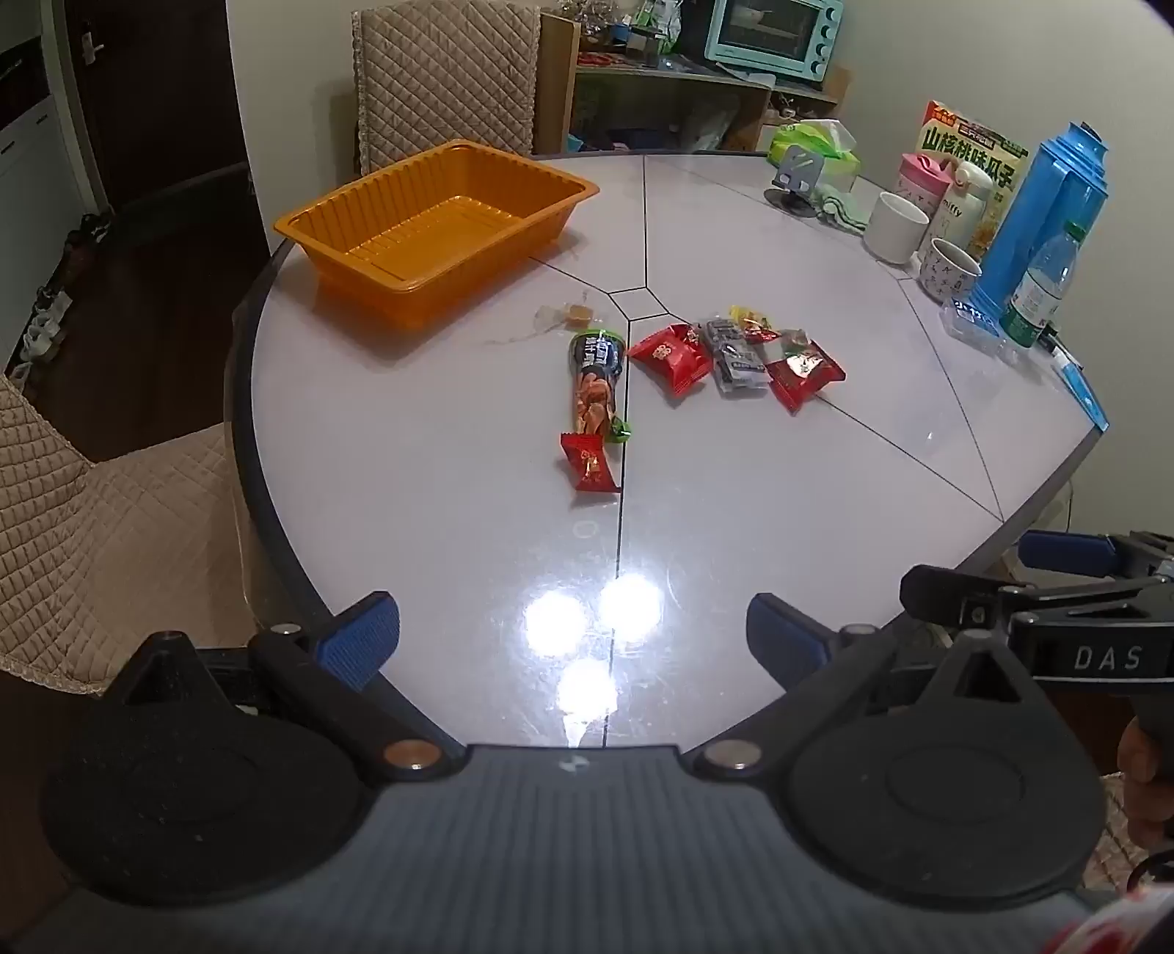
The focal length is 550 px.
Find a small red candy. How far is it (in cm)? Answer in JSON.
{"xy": [585, 448], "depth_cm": 37.4}
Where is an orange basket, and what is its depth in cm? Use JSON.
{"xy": [438, 223], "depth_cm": 56.9}
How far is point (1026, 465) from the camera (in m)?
0.454
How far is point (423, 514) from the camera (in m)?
0.354
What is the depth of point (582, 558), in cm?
34.9
